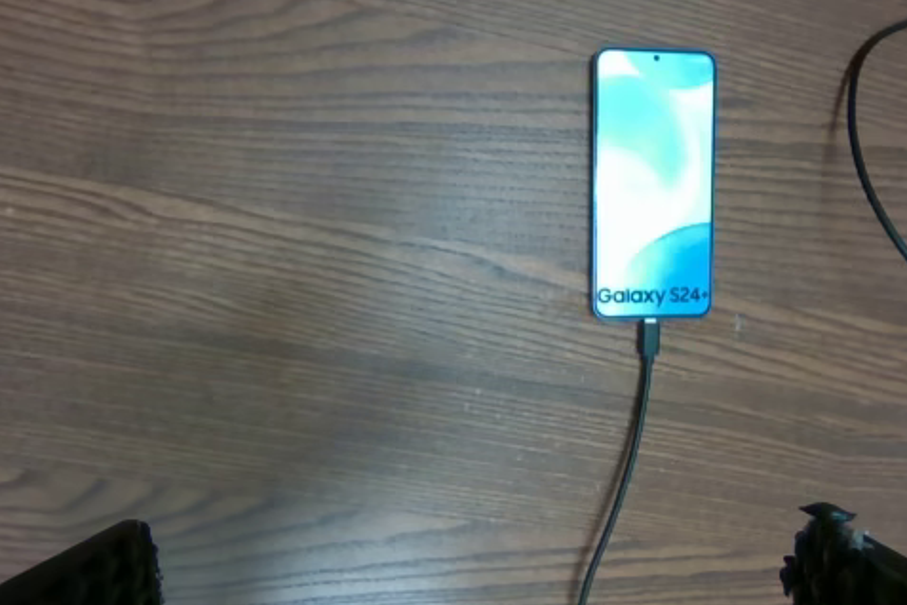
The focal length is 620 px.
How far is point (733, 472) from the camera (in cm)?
39.8
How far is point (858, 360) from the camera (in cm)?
40.4
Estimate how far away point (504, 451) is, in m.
0.38
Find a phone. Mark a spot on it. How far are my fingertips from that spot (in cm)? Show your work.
Where the fingertips would meet: at (451, 557), depth ≈ 9.5 cm
Phone: at (653, 82), depth ≈ 36.0 cm
Ahead = object depth − fingertip depth = 36.0 − 9.5 = 26.5 cm
Right of the fingertips ≈ 11.6 cm
Down from the fingertips ≈ -18.3 cm
Total distance = √(ahead² + right² + down²) = √(26.5² + 11.6² + (-18.3)²) = 34.2 cm
